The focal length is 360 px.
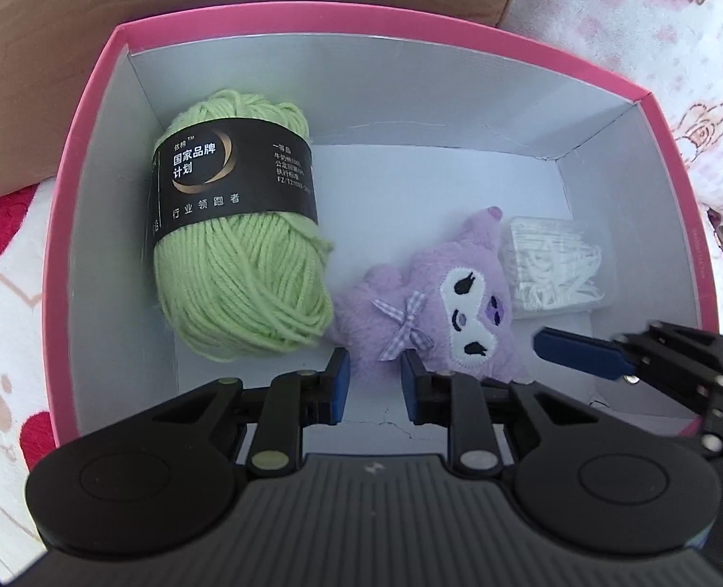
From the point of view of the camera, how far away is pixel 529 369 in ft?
0.684

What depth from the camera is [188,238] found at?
115mm

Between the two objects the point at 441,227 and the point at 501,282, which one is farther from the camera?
the point at 441,227

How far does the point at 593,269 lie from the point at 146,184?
0.867 feet

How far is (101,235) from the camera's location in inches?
3.89

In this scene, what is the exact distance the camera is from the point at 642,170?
0.160m

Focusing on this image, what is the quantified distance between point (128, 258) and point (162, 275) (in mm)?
19

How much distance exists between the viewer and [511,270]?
189 millimetres

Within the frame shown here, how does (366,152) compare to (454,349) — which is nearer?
(454,349)

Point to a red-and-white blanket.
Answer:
(11,276)

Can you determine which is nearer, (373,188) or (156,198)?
(156,198)

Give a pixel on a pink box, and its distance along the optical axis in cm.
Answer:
[101, 99], 8.5 cm

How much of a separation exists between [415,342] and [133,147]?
154 millimetres

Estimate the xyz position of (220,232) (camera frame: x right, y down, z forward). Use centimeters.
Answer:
(-4.9, -2.1, 11.6)

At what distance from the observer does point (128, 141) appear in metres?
0.114

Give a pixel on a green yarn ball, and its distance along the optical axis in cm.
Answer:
[239,246], 11.7 cm

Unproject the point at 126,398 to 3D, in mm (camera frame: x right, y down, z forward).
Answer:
(-88, 40, 107)

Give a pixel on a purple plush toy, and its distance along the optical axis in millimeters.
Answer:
(435, 308), 164 millimeters

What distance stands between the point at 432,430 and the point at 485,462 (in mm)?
144

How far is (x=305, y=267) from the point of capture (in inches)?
5.24

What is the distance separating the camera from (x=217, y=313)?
4.65 inches
